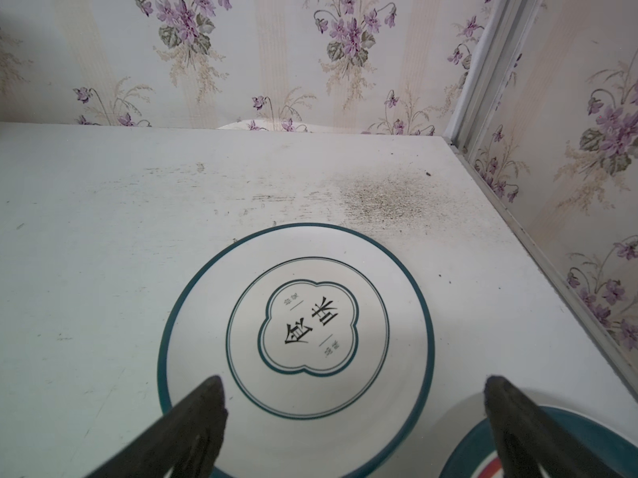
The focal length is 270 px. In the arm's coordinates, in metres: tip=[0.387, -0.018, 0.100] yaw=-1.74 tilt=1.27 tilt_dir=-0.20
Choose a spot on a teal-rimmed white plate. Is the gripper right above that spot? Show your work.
Teal-rimmed white plate: at (296, 323)
Going straight down, the gripper lands at: (335, 445)
Offset right in the image ≈ -0.032 m
Offset up in the image ≈ 0.071 m
Image right, in the arm's axes = (cos(yaw), sin(yaw)) = (cos(-1.74), sin(-1.74)) = (-0.168, -0.986)
Image up, in the arm's axes = (-sin(yaw), cos(yaw)) = (0.986, -0.168)
Move = offset right × image right + offset up × image up = -0.032 × (-0.168, -0.986) + 0.071 × (0.986, -0.168) = (0.075, 0.020) m
Goal = tip + move = (0.387, -0.018) + (0.075, 0.020) = (0.462, 0.002) m
Distance to move = √(0.075² + 0.020²) = 0.078 m
Lined up (within 0.02 m)? 0.078 ≥ 0.02, so no
